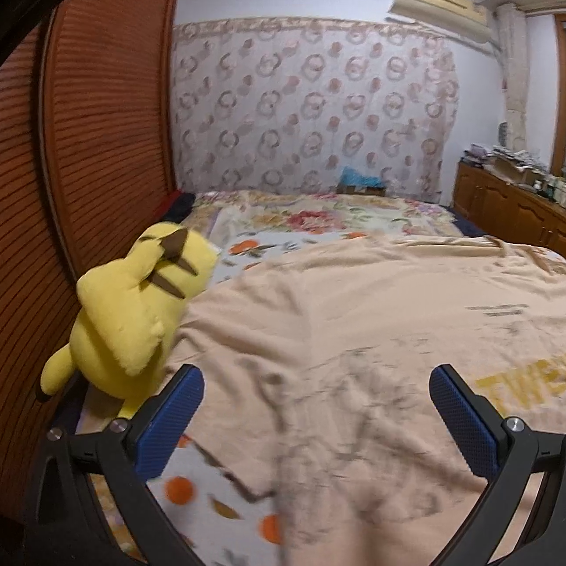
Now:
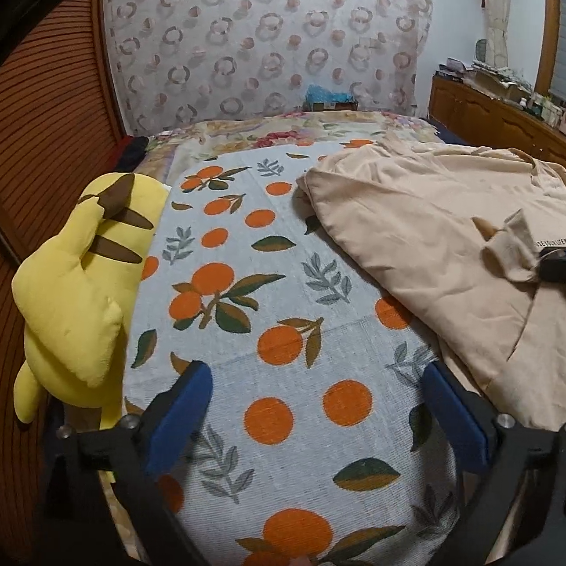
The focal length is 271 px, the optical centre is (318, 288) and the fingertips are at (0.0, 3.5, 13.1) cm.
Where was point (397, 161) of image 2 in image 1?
[374, 250]
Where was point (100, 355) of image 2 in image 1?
[142, 353]
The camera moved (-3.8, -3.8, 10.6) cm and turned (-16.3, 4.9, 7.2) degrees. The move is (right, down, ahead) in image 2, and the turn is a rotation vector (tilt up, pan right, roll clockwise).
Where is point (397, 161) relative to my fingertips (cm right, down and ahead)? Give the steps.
Match in image 1: (374, 250)
Lens distortion: too large to triangulate
Depth ≈ 22.3 cm
Right of the camera ≈ 7.3 cm
Down from the camera ≈ -11.8 cm
Offset = (right, down, depth) − fingertips = (7.3, -11.8, 22.3) − (0.0, 3.5, 13.1) = (7.3, -15.3, 9.2) cm
Between the fingers? no
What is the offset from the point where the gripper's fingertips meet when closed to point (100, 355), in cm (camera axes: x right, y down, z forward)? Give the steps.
Match in image 1: (142, 353)
Lens distortion: large, but it has little effect on this depth
Corrected for the turn = (142, 353) rotated by (16.3, -4.9, -7.2) degrees = (120, 300)
Disparity in y = 300 − 355 = -55 px
Pixels from centre = 300 − 288 = 12 px
Depth = (focal length × move down − pixels from centre × move ahead) / disparity = (271 × (-3.8) − 12 × 10.6) / (-55) = (-1029.8 − 127.2) / (-55) = -1157 / (-55) = 21.0 cm
Right of the camera ≈ -23.0 cm
Down from the camera ≈ 7.1 cm
Offset = (right, down, depth) − fingertips = (-23.0, 7.1, 21.0) − (0.0, 3.5, 13.1) = (-23.0, 3.6, 7.9) cm
Between the fingers? no
